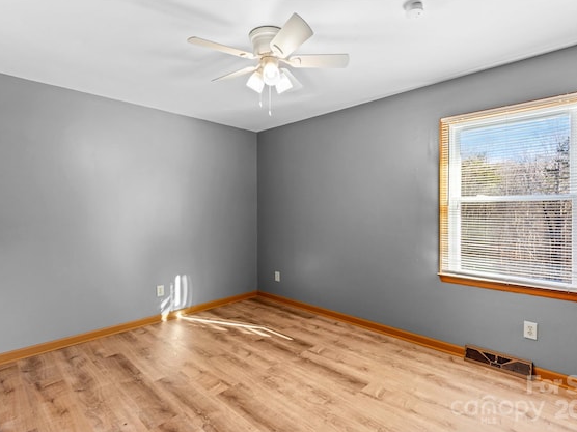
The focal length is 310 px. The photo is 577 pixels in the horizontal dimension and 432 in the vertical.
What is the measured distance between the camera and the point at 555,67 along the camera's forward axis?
2.18 meters

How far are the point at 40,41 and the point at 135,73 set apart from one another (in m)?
0.63

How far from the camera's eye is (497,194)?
2.45m

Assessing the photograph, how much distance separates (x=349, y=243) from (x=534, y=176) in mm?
1822

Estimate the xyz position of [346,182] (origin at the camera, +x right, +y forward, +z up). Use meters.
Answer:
(0.67, 3.55, 0.38)

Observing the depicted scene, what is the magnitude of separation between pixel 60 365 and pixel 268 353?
67.4 inches

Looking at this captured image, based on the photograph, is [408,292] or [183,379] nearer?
[183,379]

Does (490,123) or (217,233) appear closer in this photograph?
(490,123)

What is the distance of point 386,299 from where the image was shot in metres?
3.18

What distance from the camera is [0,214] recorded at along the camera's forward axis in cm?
273

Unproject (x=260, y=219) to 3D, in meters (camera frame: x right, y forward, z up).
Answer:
(-0.40, 4.64, -0.05)

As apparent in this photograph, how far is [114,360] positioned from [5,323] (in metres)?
0.96

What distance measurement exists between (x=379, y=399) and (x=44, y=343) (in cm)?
294

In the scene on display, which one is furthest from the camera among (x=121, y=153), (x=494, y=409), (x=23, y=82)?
(x=121, y=153)

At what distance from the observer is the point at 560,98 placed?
212cm

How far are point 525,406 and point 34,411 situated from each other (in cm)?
317

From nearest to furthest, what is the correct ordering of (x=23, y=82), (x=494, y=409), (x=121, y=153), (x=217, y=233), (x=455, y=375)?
(x=494, y=409) → (x=455, y=375) → (x=23, y=82) → (x=121, y=153) → (x=217, y=233)

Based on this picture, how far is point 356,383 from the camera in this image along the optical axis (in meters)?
2.29

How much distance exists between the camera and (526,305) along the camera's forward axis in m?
2.31

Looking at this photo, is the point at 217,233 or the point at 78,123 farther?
the point at 217,233

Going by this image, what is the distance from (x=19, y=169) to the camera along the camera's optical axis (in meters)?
2.81

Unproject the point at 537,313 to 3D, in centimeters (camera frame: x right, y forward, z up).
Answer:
(188, 227, -74)

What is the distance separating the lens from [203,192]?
4.08 metres
